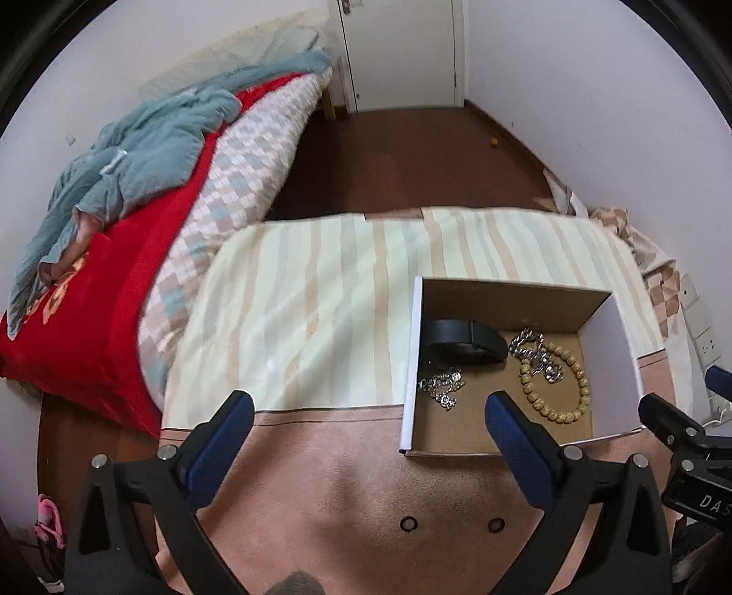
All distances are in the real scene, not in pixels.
The spot at (304, 95) and the spot at (167, 489) are one thousand one hundred ninety millimetres apart.
Along the camera's viewing axis, the spot at (449, 253) is two hundred ninety-two millimetres out.
As far as I can tell, the spot at (287, 253) is three hundred twenty-one millimetres from the camera.
Behind the spot at (304, 95), at a greater camera distance, sits the spot at (518, 180), by two hundred seventy-four millimetres.
Of the spot at (425, 482) and the spot at (167, 489), the one sitting further away is the spot at (425, 482).
The camera sees the spot at (474, 423) at a depth of two hundred millimetres.
